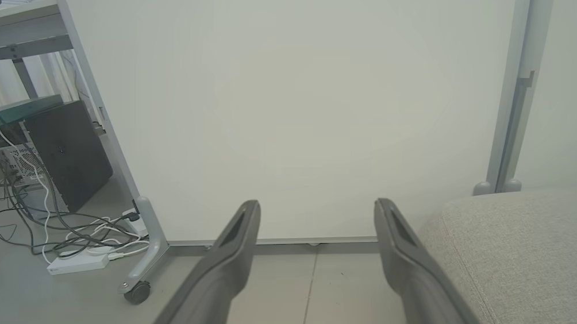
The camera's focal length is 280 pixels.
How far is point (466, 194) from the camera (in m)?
0.751
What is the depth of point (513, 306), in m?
0.273
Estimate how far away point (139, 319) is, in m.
0.744
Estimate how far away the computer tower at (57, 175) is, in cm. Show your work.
Actual span ≈ 46.8 cm
Edges: (31, 115), (73, 211)
Span in pixels = √((73 − 31)² + (211 − 115)²) = 105 px
Distance = focal length × actual span ÷ span in pixels = 280 × 46.8 ÷ 105 = 124.8 cm
